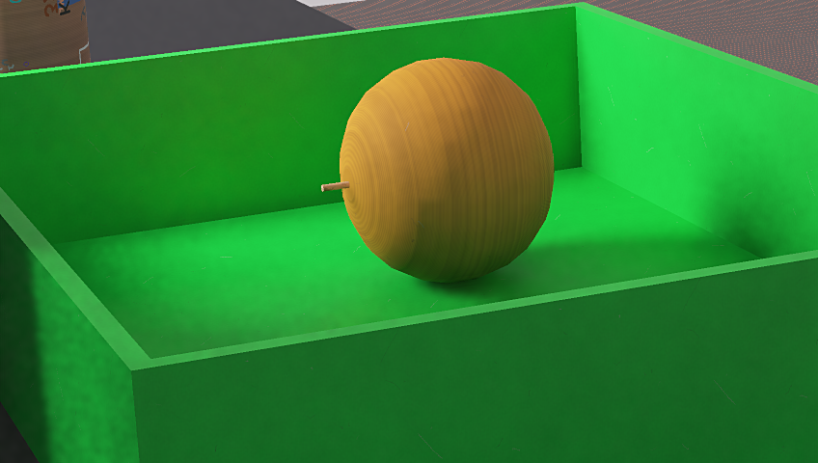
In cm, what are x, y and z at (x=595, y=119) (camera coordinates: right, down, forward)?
(8.1, -4.9, 105.4)

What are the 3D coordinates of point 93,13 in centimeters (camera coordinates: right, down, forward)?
(-20.1, -13.9, 154.8)

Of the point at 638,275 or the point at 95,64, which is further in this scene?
the point at 95,64

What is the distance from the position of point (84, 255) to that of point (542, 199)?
0.667 feet

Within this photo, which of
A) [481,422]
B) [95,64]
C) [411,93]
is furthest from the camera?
[95,64]

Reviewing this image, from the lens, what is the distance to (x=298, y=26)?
1.461 metres

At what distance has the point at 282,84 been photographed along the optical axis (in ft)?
3.343

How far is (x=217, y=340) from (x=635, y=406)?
243 millimetres

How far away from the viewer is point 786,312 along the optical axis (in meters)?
0.667

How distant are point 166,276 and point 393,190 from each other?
11.8 centimetres

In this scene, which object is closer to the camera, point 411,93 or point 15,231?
point 15,231

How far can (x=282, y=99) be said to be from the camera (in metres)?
1.021

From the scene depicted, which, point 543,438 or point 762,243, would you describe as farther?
point 762,243

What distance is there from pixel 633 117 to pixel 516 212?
15.1 cm

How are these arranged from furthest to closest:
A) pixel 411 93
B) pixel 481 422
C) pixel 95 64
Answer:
pixel 95 64, pixel 411 93, pixel 481 422

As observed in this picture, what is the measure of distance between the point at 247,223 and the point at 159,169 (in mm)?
43

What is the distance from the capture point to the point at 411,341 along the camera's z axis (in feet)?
2.069

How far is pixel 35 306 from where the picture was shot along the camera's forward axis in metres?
0.727

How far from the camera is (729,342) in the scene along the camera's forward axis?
66.3 cm

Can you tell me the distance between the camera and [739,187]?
93.2 cm

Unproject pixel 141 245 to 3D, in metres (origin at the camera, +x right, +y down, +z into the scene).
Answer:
(-0.109, 0.006, 0.992)

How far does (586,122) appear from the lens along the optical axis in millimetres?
1064
